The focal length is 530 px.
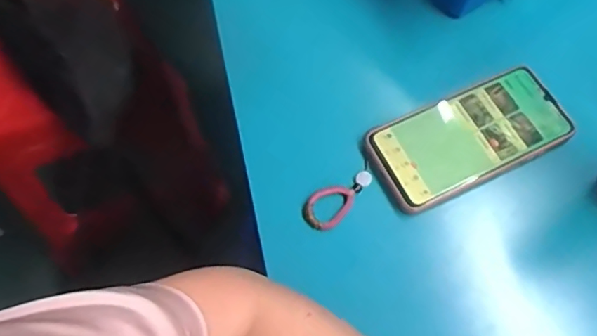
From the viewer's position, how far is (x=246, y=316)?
0.336 m

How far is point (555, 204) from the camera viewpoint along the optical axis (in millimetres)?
497

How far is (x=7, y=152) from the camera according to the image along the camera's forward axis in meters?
0.796

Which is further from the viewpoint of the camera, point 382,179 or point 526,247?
point 526,247

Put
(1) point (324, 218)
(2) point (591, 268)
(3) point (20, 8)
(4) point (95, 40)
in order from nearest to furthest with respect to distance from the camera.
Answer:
(1) point (324, 218) → (2) point (591, 268) → (4) point (95, 40) → (3) point (20, 8)

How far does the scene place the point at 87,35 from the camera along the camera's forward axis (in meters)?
0.706

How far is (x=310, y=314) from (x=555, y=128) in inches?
10.42

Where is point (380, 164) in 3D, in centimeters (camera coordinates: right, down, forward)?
(6.7, -0.3, 43.7)

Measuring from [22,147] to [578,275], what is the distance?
75.0 centimetres

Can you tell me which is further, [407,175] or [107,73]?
[107,73]

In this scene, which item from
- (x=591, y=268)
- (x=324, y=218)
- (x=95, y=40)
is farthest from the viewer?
(x=95, y=40)

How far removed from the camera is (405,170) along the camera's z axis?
1.428ft

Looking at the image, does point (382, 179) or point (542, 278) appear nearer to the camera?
point (382, 179)

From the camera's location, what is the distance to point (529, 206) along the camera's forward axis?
0.510 metres

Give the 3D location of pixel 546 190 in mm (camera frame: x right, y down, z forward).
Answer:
(234, 21, 503)

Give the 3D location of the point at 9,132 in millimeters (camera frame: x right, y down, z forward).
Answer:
(-427, -52, 788)

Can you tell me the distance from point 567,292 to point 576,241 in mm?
47

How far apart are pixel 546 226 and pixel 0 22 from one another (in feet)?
2.544

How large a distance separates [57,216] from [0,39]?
27.9cm

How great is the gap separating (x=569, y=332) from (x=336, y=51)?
359 millimetres

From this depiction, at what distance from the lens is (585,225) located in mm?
482

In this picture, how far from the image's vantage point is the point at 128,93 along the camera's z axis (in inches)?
29.13

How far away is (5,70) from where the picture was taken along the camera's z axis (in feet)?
2.583
